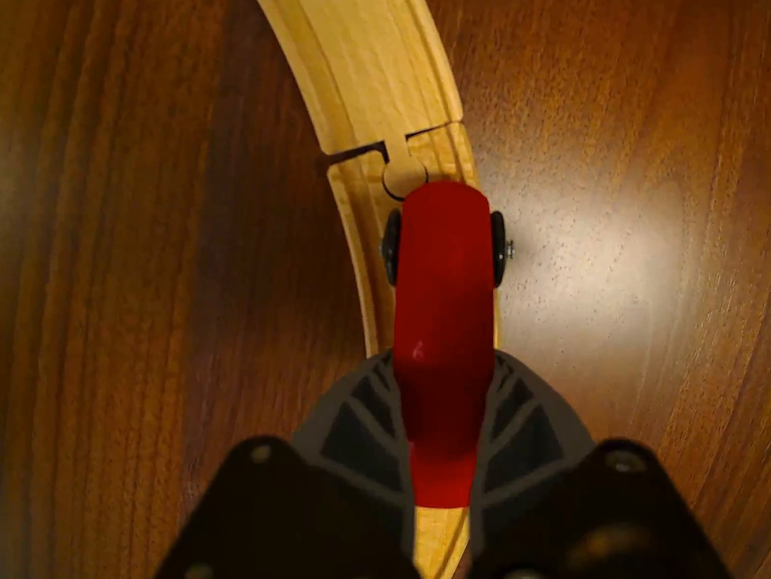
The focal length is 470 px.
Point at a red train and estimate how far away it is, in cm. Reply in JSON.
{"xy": [443, 294], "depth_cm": 10.8}
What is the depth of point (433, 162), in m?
0.135
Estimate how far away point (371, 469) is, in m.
0.079
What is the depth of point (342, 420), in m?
0.088
